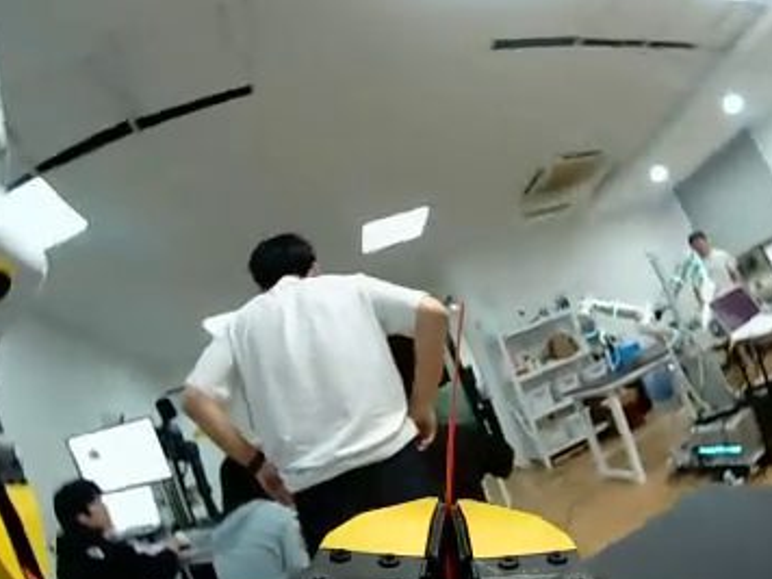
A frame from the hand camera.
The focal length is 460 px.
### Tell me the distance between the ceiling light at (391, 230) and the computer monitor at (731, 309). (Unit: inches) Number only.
111.9

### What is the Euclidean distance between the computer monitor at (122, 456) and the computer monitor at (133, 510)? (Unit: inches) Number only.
12.5

